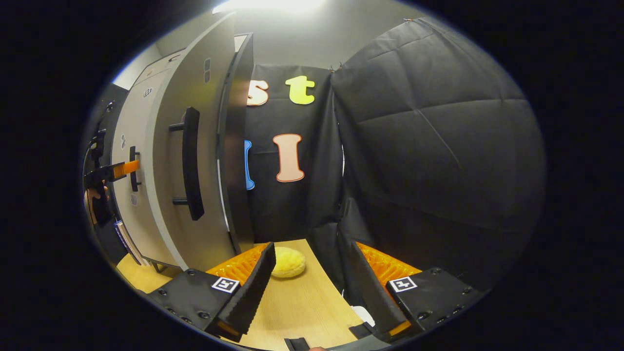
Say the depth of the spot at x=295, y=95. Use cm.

40.2cm

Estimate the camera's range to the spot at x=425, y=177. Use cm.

20.4cm

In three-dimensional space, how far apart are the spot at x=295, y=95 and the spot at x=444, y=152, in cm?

41.6cm

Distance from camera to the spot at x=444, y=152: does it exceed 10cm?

yes

